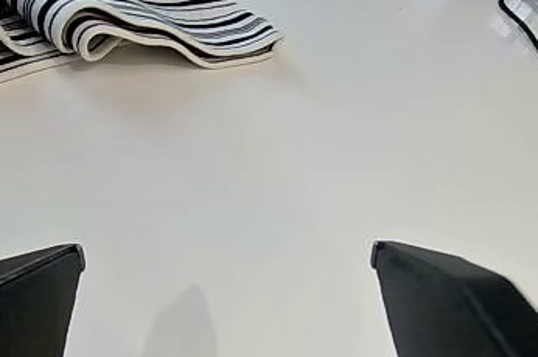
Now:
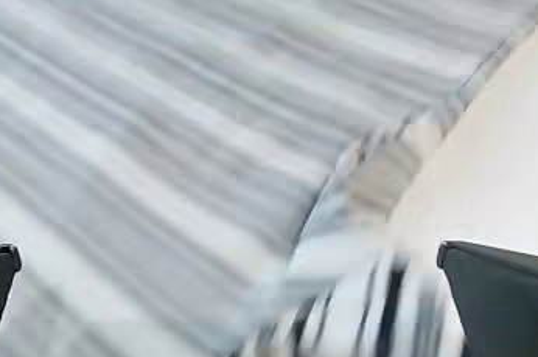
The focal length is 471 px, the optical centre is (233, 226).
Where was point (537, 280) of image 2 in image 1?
on the gripper
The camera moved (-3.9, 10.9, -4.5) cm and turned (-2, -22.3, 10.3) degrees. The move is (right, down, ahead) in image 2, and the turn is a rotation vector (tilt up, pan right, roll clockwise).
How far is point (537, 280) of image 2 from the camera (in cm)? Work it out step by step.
Same point in image 1: it moves with the camera, so can't triangulate
Estimated depth ≈ 7.0 cm
